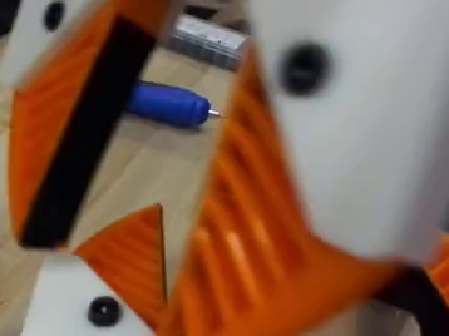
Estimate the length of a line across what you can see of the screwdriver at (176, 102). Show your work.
True span ≈ 4.9 cm
Edge pixels: (170, 125), (181, 87)
Span in the image = √((181 − 170)² + (125 − 87)²) = 40 px
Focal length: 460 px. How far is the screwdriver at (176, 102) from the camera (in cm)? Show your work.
Depth = focal length × true span / span in the image = 460 × 4.9 / 40 = 56.4 cm
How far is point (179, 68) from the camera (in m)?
0.764
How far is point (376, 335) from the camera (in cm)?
38.6
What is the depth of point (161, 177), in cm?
50.0
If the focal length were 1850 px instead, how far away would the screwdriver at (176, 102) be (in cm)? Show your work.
Depth = focal length × true span / span in the image = 1850 × 4.9 / 40 = 226.6 cm
